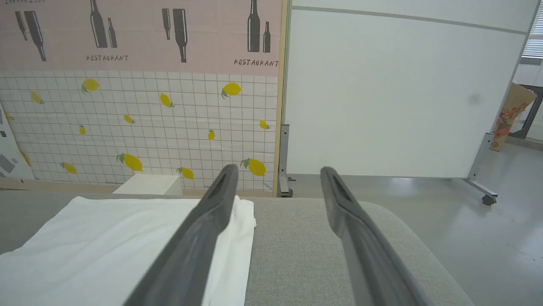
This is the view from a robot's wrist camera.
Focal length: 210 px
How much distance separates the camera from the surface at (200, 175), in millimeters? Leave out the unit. 1017
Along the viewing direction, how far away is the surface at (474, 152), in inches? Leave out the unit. 45.4
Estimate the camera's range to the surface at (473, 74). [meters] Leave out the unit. 0.994
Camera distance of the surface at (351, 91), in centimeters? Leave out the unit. 102.6
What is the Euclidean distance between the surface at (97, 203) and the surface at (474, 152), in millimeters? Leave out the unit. 1693
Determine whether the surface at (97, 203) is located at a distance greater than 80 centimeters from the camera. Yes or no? No.
